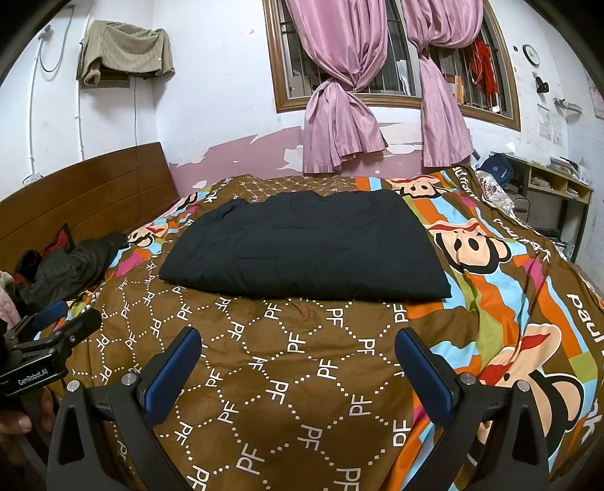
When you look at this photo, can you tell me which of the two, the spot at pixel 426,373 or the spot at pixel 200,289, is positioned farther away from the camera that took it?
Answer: the spot at pixel 200,289
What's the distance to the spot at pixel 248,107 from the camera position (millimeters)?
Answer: 1174 mm
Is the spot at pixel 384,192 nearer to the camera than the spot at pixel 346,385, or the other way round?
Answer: the spot at pixel 346,385
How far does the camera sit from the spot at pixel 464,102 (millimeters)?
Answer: 919 mm
